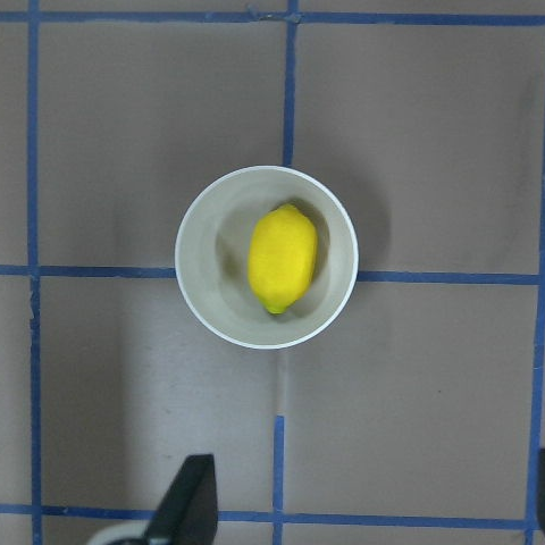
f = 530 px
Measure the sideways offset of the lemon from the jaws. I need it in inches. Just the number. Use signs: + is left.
+2.2
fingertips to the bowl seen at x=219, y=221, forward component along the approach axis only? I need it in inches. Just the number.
12.5
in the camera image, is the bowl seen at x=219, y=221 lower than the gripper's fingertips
no
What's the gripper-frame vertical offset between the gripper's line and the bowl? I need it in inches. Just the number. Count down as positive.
-2.7
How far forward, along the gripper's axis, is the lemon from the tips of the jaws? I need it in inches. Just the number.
11.3
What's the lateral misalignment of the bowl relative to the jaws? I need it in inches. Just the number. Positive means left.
+4.5
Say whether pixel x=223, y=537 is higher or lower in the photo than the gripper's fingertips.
lower
